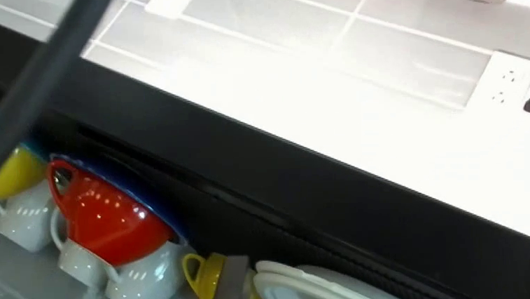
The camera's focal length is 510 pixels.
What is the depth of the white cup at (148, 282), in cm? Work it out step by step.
True size ≈ 8.7 cm
Endpoints: (109, 298), (182, 270)
Apparent size = √((182 − 109)² + (298 − 270)²) = 78 px
Distance from the camera = focal length × true size / apparent size = 510 × 8.7 / 78 = 56.9 cm
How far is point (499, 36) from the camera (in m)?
0.753
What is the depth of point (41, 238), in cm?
67.4
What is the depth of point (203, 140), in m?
0.347
